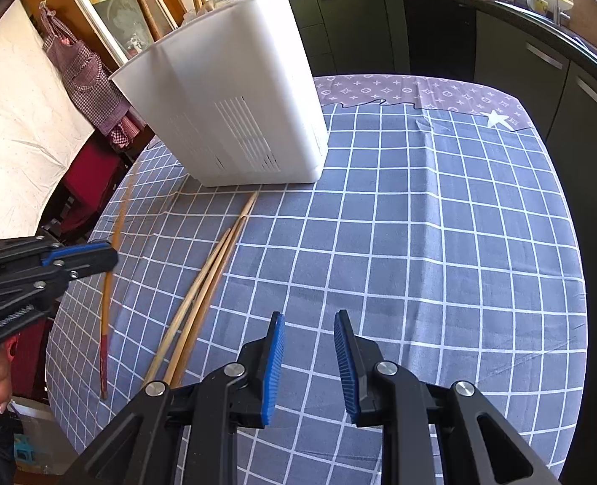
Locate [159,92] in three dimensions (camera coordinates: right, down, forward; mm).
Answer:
(-102, -111, 146)

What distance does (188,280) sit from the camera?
0.21 meters

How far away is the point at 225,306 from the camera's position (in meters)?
0.18

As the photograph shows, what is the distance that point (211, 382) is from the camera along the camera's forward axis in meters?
0.07

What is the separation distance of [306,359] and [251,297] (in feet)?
0.20

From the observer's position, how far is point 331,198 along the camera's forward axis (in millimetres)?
205

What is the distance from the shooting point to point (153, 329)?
0.19 meters

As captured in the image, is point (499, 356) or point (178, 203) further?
point (178, 203)

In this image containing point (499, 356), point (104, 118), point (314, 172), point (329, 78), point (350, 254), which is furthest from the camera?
point (104, 118)

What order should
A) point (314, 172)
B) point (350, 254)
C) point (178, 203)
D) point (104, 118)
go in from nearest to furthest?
point (350, 254) < point (314, 172) < point (178, 203) < point (104, 118)

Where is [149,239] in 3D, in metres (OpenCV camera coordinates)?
(-0.163, -0.006, 0.250)

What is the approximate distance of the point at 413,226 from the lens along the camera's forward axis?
171 millimetres

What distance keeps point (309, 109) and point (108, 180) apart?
142.2 centimetres

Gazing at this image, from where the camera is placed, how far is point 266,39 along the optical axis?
109 millimetres

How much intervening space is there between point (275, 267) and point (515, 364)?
180 millimetres

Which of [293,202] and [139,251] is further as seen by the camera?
[139,251]

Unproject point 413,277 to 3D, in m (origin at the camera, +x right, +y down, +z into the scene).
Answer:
(0.074, 0.022, 0.154)

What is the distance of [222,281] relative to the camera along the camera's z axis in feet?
0.64

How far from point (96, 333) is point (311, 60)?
1.74 meters

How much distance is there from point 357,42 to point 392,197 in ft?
5.46

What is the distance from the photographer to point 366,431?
0.12 m

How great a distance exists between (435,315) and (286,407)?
108 millimetres
